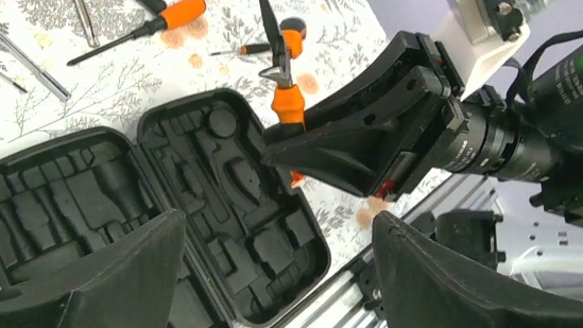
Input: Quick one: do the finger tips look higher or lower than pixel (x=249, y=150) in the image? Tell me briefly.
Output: The finger tips are lower in the image.
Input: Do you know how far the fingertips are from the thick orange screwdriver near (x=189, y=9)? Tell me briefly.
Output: Approximately 42.7 cm.
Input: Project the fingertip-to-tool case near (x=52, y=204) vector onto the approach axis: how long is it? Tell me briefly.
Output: 12.3 cm in the pointing direction.
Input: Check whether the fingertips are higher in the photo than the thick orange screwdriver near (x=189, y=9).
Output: No.
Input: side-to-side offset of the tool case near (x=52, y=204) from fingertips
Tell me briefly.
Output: Close to 20.0 cm to the left.
